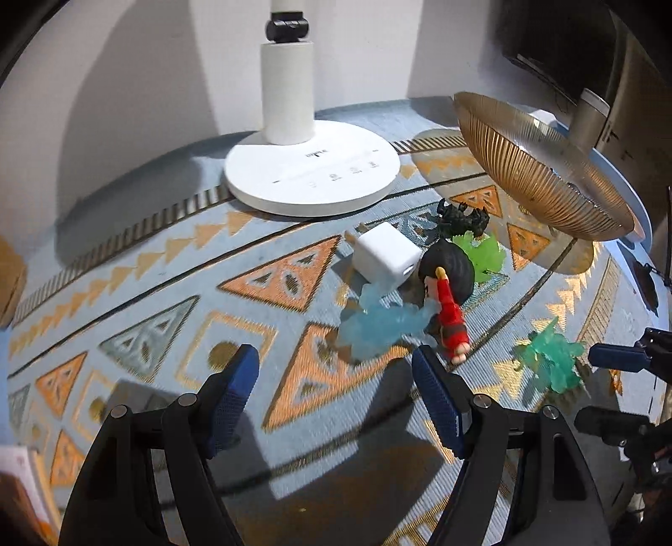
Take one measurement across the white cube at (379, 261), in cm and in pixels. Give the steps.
Physical size ≈ 3.2 cm
Endpoints: (366, 278), (402, 234)
Size in the image = √((402 − 366)² + (278 − 234)²) = 57 px
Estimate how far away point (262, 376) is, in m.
0.119
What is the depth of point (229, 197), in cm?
19.5
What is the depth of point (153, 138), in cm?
19.6
